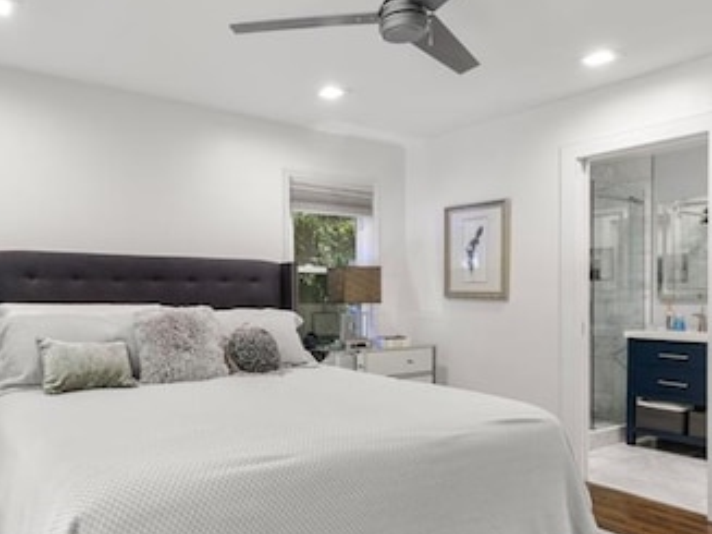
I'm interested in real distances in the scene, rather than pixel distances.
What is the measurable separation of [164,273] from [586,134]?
9.46ft

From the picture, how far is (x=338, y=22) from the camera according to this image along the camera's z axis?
2307 millimetres

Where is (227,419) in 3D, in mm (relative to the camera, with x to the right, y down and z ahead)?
(-468, 548, 2064)

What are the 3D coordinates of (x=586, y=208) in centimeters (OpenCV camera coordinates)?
(149, -38, 420)

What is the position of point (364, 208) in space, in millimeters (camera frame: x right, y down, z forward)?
(41, -482, 5042)

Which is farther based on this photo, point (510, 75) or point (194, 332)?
point (510, 75)

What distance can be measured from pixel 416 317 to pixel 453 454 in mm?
3135

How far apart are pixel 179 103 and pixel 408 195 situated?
217 centimetres

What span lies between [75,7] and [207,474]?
2.26 m

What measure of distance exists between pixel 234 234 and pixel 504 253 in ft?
6.50

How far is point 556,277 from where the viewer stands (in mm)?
4254

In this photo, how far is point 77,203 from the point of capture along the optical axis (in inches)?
137

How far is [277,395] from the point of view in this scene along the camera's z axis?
255 centimetres

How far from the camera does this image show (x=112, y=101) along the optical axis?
3.66 m

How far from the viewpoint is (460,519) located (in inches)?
81.6

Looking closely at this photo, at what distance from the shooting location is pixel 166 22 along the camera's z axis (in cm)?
284

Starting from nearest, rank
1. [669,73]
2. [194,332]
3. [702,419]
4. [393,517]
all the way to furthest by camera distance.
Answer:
[393,517] < [194,332] < [669,73] < [702,419]

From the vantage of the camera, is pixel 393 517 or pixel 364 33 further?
pixel 364 33

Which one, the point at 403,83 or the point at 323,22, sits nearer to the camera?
the point at 323,22

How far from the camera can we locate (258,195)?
14.2 ft

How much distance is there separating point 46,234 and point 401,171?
118 inches

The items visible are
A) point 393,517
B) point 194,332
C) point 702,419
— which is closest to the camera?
point 393,517

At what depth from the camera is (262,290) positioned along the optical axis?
13.5 ft
